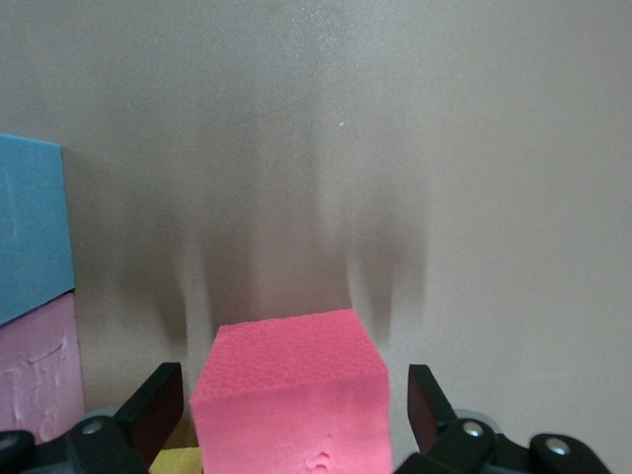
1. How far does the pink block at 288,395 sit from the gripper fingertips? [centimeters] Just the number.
5.7
